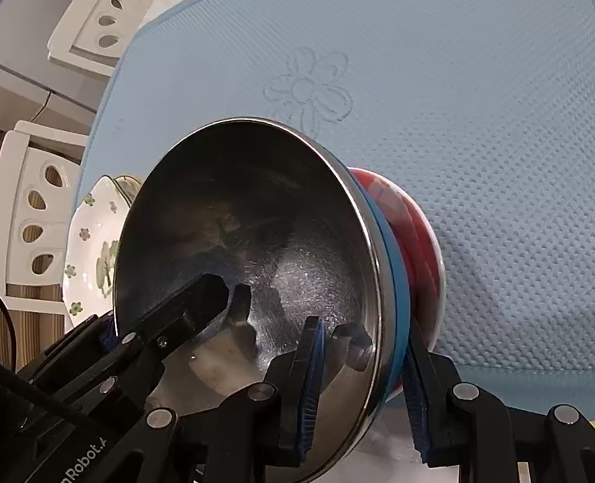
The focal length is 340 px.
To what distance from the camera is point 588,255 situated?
0.15 meters

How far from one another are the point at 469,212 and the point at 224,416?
18.6 cm

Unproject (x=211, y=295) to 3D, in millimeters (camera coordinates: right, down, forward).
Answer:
(-35, 21, 132)

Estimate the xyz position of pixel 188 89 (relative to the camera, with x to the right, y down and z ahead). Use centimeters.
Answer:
(-13.7, -18.1, 36.4)

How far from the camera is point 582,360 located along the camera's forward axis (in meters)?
0.14

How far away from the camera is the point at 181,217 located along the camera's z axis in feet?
0.44

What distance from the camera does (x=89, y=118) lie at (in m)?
0.99

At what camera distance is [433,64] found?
219 millimetres

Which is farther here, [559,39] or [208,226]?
[559,39]

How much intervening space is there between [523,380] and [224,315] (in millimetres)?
175

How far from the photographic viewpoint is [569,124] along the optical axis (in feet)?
0.53

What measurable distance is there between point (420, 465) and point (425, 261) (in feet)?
0.53

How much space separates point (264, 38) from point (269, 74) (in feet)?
0.19

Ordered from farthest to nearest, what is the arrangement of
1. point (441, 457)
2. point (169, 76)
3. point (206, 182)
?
point (169, 76)
point (206, 182)
point (441, 457)

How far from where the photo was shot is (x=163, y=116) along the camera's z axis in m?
0.38

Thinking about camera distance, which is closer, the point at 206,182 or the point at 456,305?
the point at 206,182

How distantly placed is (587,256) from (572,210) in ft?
0.10

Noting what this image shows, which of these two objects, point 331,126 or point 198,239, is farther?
point 331,126

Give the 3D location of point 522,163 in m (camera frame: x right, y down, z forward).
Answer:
(0.143, -0.052, 0.177)

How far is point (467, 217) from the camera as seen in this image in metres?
0.19

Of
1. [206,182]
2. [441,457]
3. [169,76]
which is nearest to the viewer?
[441,457]

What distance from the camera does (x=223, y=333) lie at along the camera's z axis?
0.463ft

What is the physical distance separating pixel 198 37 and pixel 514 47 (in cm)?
38.3
